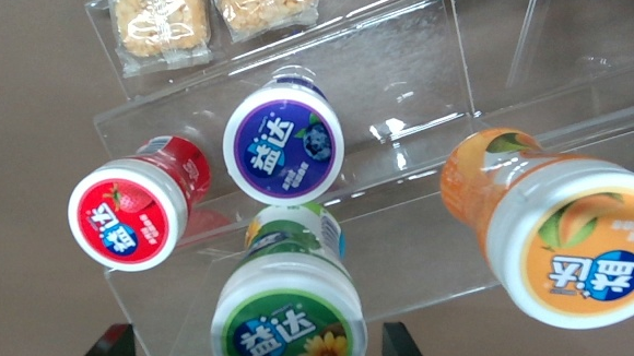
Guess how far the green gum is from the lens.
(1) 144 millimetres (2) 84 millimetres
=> (1) 144 millimetres
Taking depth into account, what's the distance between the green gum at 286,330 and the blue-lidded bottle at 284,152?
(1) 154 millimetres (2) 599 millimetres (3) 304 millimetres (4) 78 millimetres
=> (4) 78 millimetres
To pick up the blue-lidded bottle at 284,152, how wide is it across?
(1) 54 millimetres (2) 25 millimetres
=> (1) 54 millimetres
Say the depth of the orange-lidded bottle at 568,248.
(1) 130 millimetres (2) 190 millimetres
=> (1) 130 millimetres
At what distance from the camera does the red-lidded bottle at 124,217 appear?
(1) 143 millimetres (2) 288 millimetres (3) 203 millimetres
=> (3) 203 millimetres
